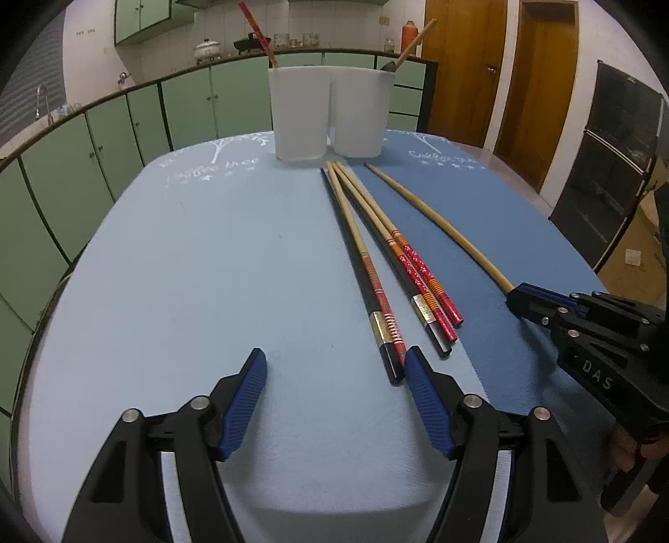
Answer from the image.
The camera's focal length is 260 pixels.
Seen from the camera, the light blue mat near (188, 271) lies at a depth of 165 millimetres.
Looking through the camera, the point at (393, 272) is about 169 millimetres away.
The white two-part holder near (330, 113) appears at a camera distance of 263 millimetres.
